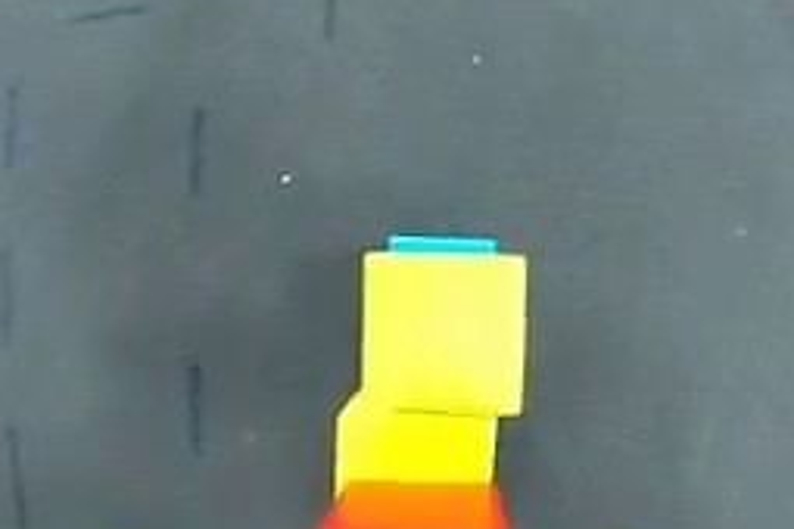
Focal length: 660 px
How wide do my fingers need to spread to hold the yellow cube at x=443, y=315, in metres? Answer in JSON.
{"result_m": 0.031}
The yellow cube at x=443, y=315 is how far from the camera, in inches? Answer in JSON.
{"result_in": 4.8}
